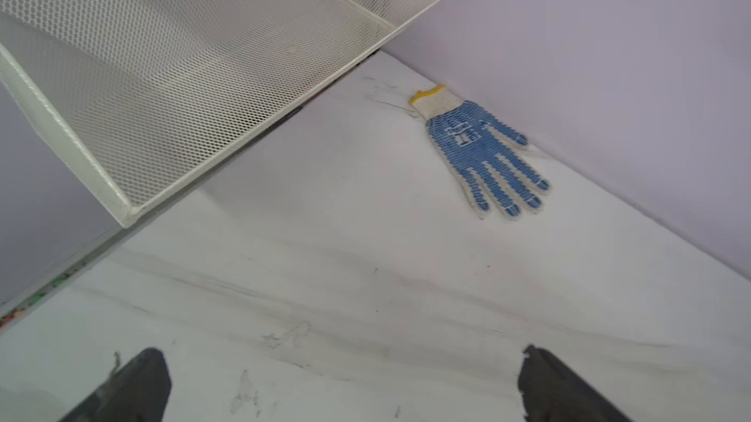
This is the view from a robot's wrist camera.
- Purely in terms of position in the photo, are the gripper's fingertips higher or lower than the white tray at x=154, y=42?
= lower
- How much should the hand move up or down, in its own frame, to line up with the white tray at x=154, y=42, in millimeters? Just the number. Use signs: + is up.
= 44
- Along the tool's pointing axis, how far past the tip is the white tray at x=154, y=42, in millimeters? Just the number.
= 217
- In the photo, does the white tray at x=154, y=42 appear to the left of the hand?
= yep
